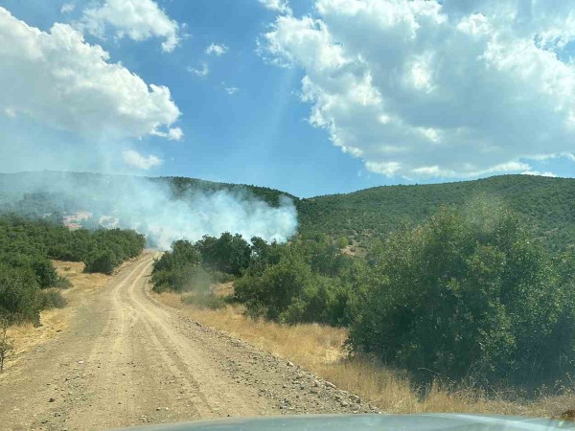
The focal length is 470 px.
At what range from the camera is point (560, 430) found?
3854mm

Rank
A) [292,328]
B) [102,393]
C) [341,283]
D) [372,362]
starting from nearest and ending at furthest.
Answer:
[102,393]
[372,362]
[292,328]
[341,283]

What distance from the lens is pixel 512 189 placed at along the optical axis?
65524 millimetres

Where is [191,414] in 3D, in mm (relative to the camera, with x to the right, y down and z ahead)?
(-1473, 3057, 7350)

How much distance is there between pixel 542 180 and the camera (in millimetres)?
69081

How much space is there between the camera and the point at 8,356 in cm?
1284

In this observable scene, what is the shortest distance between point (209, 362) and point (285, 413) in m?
4.89

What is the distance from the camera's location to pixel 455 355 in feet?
31.5

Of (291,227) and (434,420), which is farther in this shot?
(291,227)

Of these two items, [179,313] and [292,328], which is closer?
[292,328]

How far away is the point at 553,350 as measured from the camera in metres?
9.62

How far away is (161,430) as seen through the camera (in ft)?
13.4

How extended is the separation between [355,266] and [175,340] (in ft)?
37.1

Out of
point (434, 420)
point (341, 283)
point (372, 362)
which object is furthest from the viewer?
point (341, 283)

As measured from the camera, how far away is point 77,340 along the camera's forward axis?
1633 centimetres

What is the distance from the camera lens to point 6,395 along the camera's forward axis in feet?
30.2

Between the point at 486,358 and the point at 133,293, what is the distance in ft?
123

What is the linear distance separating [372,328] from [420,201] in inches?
2535

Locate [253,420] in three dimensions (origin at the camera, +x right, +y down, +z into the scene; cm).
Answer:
(-34, 206, 476)

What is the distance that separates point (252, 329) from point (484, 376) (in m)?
11.4

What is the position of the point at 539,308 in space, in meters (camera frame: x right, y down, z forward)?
(5.18, 1.93, 9.43)

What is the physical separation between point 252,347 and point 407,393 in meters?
7.07

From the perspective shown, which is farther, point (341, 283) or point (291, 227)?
point (291, 227)
